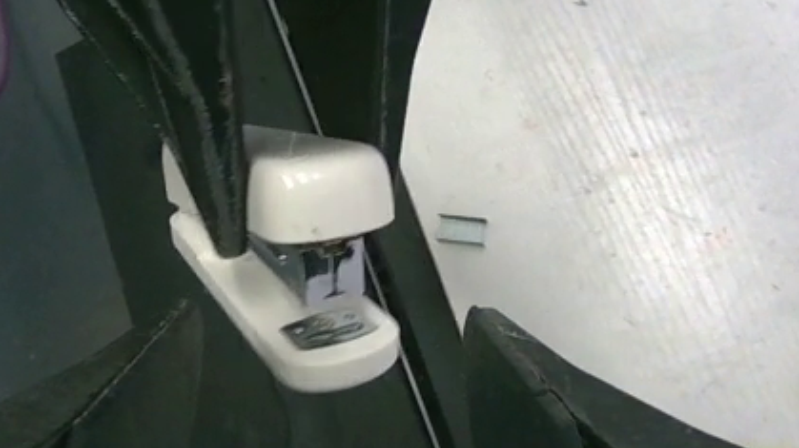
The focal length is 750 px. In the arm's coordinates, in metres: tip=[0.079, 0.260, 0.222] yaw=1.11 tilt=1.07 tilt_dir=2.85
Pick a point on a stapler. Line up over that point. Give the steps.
Stapler: pixel (292, 294)
Spot straight below the gripper: (354, 325)
Gap right in the image ~ -0.015 m
Gap up in the image ~ 0.007 m
Image right, in the arm's axes = (cos(yaw), sin(yaw)) = (cos(1.11), sin(1.11)) = (0.445, 0.896)
Image up, in the arm's axes = (-sin(yaw), cos(yaw)) = (-0.896, 0.445)
Move = gap right * image right + gap up * image up = -0.015 * (0.445, 0.896) + 0.007 * (-0.896, 0.445) = (-0.013, -0.010) m
Goal = tip + move = (0.079, 0.260) + (-0.013, -0.010) = (0.066, 0.250) m
Length of the move = sqrt((-0.013)**2 + (-0.010)**2) = 0.016 m
Lined up before moving (within 0.02 m)? 0.016 < 0.02, so yes
